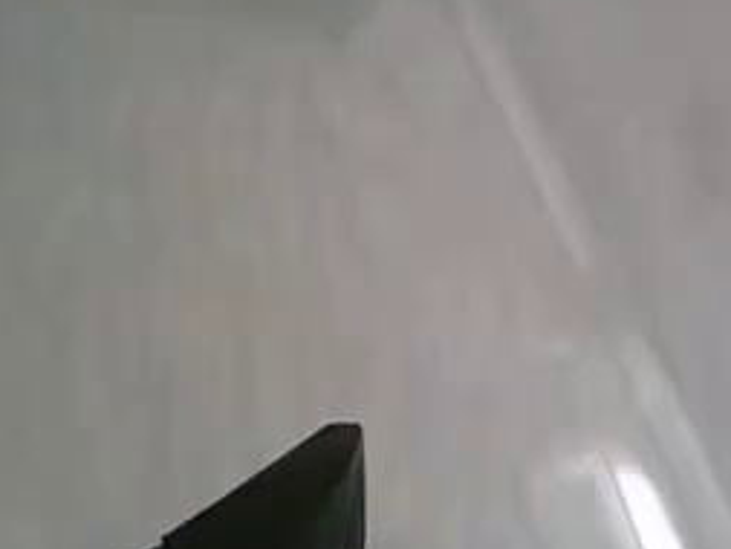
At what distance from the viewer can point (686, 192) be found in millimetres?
293

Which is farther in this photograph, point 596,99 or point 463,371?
point 596,99

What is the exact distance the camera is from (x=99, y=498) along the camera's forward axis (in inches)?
10.43

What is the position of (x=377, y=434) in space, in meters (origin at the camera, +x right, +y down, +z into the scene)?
(0.004, 0.045, 0.266)

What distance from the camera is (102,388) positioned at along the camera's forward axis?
0.919 feet

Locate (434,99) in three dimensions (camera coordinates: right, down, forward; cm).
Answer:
(2.4, -5.9, 31.8)

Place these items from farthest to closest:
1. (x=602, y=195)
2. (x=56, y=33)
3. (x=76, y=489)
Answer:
(x=56, y=33) > (x=602, y=195) > (x=76, y=489)

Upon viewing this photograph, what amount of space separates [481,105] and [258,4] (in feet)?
0.297

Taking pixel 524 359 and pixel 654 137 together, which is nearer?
pixel 524 359

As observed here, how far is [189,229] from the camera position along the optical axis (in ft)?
0.992

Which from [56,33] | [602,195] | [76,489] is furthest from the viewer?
[56,33]

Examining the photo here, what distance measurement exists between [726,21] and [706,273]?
0.102 metres

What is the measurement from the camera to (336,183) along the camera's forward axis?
0.306 meters

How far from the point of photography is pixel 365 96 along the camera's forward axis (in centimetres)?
32.1

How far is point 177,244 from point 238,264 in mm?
21

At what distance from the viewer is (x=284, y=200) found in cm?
30.5

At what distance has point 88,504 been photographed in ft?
0.868

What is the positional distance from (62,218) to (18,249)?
0.016 metres

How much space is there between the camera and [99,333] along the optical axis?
11.35 inches

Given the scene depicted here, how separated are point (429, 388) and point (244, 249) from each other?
74 mm

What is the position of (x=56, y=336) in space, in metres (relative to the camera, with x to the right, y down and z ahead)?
(-0.090, 0.019, 0.289)

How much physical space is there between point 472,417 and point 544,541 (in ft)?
0.131

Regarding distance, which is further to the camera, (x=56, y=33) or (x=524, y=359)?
(x=56, y=33)
